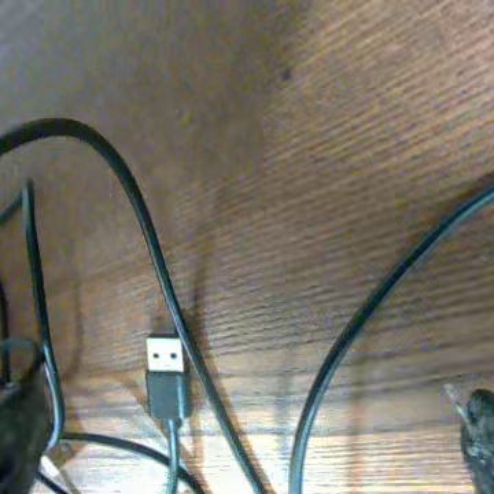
* **gripper approach distance the USB plug at <168, 371>:** 5.1 cm
* **the USB plug at <168, 371> L-R distance from jaws:** Left by 3.2 cm
